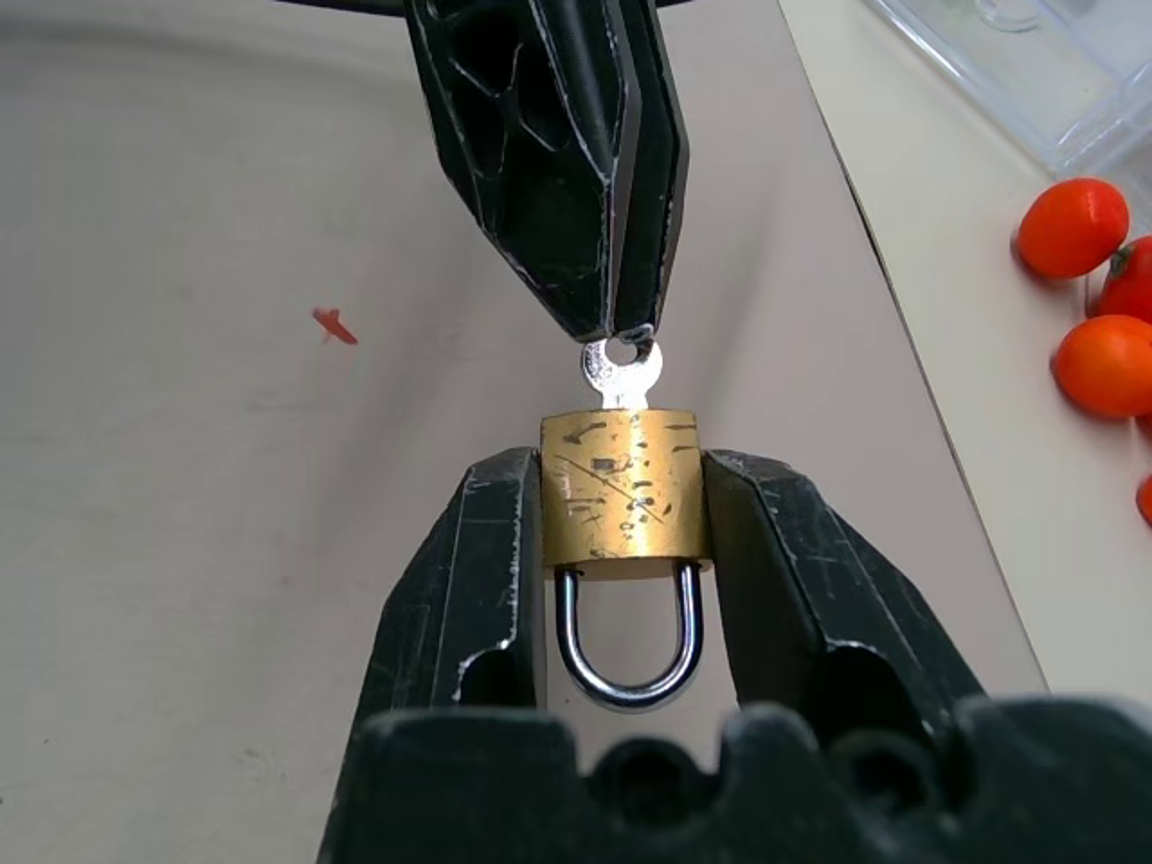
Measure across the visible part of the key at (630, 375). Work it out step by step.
Actual size: about 1.1 cm
Opposite edges: (584, 375), (659, 375)
Size in the image = 659 - 584 = 75 px
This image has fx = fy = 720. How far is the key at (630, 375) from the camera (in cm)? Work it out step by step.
Distance from the camera = focal length * actual size / size in the image = 720 * 1.1 / 75 = 10.6 cm
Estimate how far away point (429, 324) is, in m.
0.22
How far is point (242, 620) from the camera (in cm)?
16.8
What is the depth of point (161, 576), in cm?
16.7
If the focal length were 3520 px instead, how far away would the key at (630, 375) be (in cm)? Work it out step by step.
Distance from the camera = focal length * actual size / size in the image = 3520 * 1.1 / 75 = 51.6 cm
